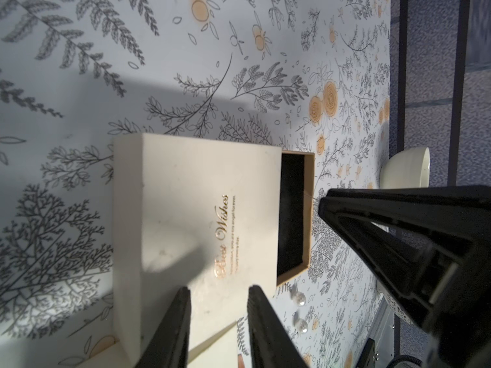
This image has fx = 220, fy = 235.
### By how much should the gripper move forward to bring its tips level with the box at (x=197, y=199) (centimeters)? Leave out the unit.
1.9

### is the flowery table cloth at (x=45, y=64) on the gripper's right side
no

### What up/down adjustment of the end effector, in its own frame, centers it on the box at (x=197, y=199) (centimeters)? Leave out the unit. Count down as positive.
-3.4

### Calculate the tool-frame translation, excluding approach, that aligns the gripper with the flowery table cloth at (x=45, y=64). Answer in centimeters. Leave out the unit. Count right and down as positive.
(-6.8, -8.4)

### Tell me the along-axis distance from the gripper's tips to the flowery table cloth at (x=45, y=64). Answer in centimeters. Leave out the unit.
3.5

